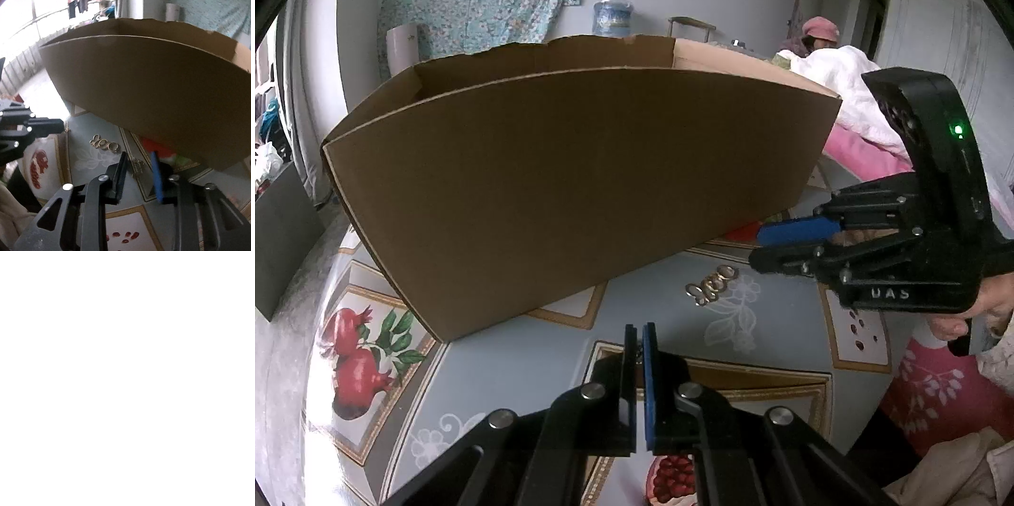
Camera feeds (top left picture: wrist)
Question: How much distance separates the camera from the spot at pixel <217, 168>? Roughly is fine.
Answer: 10 centimetres.

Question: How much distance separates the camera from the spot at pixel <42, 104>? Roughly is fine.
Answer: 22 centimetres.

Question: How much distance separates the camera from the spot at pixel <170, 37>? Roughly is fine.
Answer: 19 centimetres.

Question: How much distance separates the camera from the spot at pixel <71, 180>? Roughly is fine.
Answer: 12 centimetres.

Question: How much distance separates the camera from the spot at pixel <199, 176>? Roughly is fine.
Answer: 10 centimetres.

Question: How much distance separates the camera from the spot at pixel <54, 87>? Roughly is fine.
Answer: 25 centimetres.

